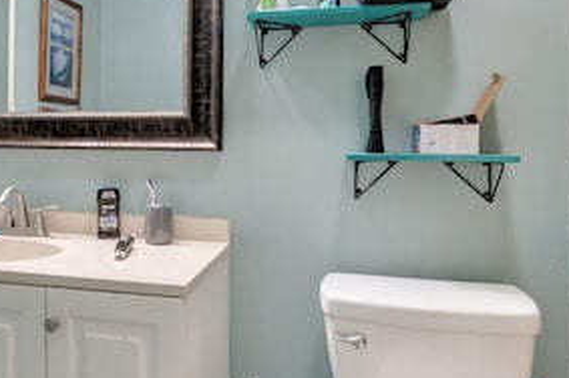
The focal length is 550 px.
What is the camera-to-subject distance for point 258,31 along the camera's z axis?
4.90 ft

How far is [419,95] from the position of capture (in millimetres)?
1507

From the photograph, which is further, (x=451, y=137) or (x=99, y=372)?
(x=451, y=137)

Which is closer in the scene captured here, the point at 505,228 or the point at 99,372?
the point at 99,372

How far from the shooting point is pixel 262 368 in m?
1.61

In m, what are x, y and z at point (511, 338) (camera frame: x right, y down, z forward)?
(0.45, 0.30, 1.33)

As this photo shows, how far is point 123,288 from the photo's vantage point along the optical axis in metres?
1.14

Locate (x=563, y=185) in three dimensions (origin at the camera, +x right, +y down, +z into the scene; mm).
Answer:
(646, -21, 1523)

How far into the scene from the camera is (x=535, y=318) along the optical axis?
133 centimetres

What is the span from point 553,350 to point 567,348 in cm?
3

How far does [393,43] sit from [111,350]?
103 cm

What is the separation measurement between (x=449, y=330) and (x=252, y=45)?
834mm

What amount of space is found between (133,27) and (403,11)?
0.73 m

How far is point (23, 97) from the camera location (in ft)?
5.16

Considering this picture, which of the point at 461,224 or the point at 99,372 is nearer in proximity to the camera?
the point at 99,372

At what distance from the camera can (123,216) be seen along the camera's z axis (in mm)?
1588

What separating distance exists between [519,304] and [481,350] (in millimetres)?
134

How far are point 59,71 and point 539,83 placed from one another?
1284mm

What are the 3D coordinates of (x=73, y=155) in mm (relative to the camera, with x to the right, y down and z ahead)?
(-647, -99, 1596)

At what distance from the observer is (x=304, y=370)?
1604mm

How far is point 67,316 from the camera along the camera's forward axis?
1154 mm
